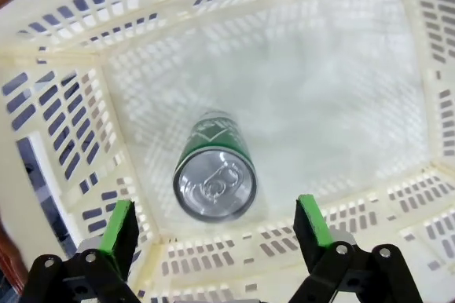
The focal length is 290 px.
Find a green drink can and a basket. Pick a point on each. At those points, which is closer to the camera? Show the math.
Green drink can: pixel (214, 179), depth ≈ 17.0 cm
Basket: pixel (325, 38), depth ≈ 27.0 cm
Comparison: 17.0 < 27.0
Closer to the camera: green drink can
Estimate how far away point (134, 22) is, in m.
0.22
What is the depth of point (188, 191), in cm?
17.2
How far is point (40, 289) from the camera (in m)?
0.07
